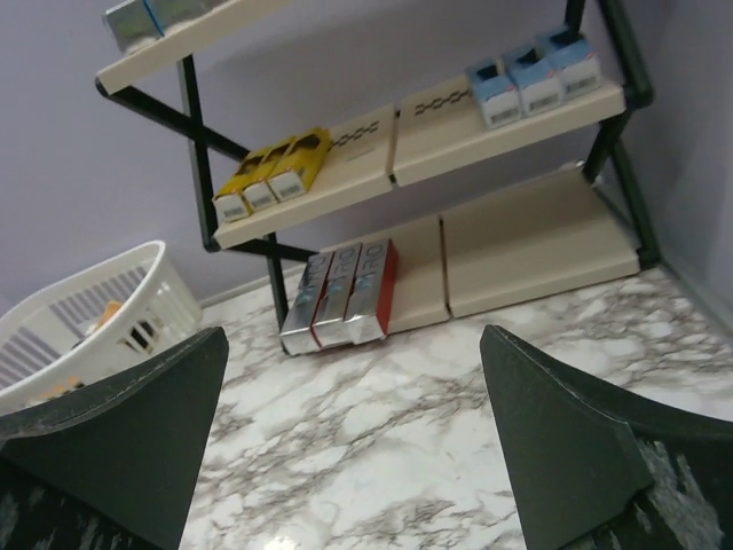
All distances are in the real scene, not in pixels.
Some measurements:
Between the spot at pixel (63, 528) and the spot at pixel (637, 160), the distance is 64.6 centimeters.
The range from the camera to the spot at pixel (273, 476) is 53.6 centimeters.
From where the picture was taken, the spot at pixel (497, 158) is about 76.1 centimeters away.
